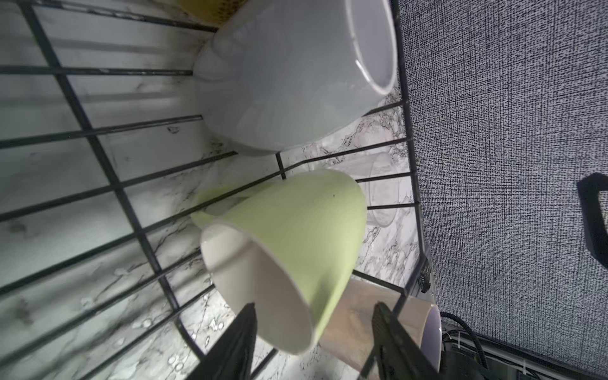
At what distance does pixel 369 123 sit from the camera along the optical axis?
0.35 m

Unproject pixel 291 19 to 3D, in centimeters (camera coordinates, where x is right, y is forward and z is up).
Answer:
(-0.8, 7.9, 6.1)

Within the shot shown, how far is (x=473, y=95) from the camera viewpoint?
0.44m

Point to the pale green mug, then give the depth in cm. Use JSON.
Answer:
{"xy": [296, 236], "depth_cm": 10.0}

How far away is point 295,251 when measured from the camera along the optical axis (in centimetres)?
9.5

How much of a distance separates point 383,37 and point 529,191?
1.763 feet

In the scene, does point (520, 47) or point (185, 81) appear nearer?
point (185, 81)

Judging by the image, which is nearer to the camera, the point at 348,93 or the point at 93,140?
the point at 348,93

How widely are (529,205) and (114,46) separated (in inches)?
26.19

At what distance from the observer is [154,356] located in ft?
0.46

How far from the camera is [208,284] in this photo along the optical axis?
0.16m

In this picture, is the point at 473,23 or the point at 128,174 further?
the point at 473,23

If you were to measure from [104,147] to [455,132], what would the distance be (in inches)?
22.78

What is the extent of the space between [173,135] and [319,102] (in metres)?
0.11

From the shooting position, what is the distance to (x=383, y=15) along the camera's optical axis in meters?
0.10

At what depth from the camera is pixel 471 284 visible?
1.922ft

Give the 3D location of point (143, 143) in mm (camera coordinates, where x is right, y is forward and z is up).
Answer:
(-107, 134, 30)

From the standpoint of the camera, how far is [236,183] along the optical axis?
0.592ft
